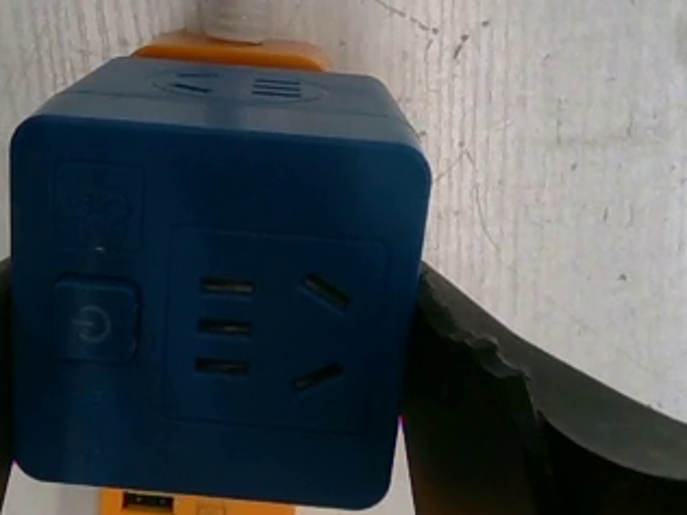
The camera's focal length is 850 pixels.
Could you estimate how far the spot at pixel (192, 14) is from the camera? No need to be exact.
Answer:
205 mm.
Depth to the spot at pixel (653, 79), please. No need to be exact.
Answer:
216 mm.
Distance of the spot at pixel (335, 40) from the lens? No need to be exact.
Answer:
208 mm.
